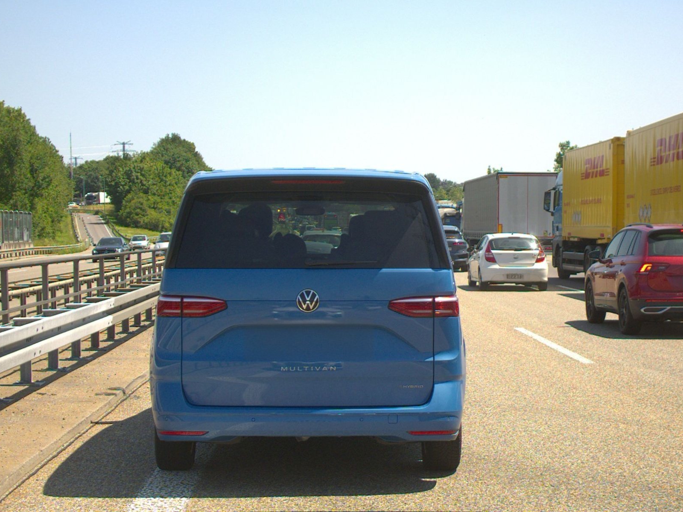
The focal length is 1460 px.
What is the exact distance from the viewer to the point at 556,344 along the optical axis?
19.6 metres

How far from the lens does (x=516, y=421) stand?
11.6 m

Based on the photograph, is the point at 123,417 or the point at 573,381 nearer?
the point at 123,417

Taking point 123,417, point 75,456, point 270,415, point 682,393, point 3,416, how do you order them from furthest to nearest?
point 682,393 → point 123,417 → point 3,416 → point 75,456 → point 270,415

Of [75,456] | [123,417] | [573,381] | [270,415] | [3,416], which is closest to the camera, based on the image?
[270,415]

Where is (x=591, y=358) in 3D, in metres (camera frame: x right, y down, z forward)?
(2.99, 1.22, 17.54)

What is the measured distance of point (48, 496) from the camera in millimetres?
8311

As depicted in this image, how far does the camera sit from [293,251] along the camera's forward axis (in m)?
8.56

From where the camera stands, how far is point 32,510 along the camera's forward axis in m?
7.99

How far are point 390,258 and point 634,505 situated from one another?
77.1 inches

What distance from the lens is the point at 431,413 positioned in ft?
27.5

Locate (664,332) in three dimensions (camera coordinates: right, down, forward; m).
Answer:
(4.85, 1.14, 21.91)

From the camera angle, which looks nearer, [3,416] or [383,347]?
[383,347]

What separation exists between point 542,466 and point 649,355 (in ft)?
29.5

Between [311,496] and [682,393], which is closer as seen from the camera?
[311,496]

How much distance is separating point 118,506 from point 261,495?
85 centimetres

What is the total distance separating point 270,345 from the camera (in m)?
8.18

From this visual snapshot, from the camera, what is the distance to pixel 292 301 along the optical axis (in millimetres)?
8290

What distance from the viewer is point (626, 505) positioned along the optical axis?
811 centimetres

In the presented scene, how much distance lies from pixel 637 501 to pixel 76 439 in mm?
4027

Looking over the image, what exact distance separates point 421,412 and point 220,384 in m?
1.17

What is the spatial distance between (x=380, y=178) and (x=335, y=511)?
1.93 m

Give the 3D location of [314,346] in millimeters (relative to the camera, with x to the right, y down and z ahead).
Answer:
(-158, 519, 8470)
